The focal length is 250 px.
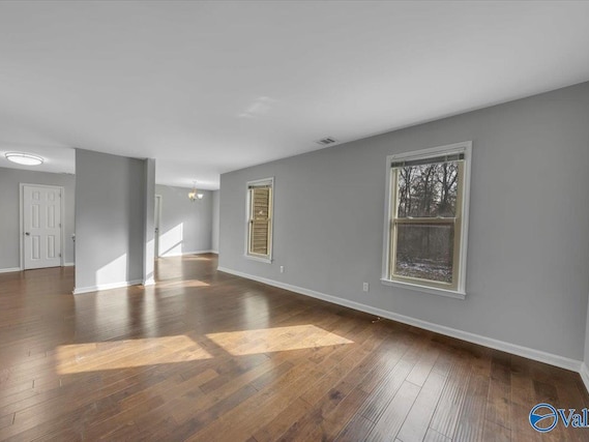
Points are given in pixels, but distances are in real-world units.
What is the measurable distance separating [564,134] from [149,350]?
4.27 metres

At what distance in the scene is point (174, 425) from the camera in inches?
62.0

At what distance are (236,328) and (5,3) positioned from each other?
3010 millimetres

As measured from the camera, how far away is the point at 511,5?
128cm

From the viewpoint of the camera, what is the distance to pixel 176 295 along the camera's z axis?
4.24m

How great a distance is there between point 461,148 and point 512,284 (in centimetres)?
145

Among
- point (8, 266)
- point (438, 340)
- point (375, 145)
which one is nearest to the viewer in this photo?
point (438, 340)

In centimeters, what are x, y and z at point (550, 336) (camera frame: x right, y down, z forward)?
(228, 103, 212)

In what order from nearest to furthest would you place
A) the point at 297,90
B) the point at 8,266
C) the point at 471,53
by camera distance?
the point at 471,53, the point at 297,90, the point at 8,266

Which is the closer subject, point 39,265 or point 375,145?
point 375,145

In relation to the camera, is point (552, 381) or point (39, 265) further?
point (39, 265)

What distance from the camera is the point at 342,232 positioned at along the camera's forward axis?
3.73m

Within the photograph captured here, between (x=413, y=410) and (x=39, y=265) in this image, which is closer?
(x=413, y=410)

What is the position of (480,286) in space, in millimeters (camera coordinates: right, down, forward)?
(1923, 669, 2477)

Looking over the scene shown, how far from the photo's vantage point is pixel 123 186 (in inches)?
186

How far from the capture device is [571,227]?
202 centimetres

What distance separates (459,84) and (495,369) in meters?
2.46

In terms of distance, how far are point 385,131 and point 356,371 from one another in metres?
2.76

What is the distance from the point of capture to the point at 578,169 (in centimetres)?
200

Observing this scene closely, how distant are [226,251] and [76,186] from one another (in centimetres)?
296

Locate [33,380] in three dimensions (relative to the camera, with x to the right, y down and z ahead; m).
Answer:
(-2.01, 1.23, 2.03)

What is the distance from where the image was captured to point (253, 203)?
553 cm

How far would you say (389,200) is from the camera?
3190 mm
